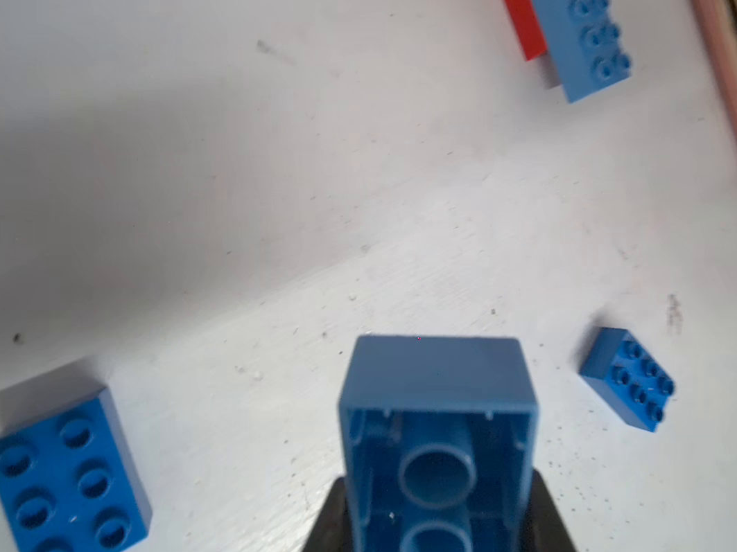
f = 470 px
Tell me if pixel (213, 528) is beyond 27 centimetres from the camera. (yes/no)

no

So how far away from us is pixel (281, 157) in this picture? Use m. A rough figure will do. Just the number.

0.21

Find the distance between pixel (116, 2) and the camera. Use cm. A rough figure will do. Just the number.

19

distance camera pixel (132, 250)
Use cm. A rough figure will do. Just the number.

19

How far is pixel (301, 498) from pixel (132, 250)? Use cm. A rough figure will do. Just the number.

12

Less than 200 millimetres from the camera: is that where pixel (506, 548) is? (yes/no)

yes

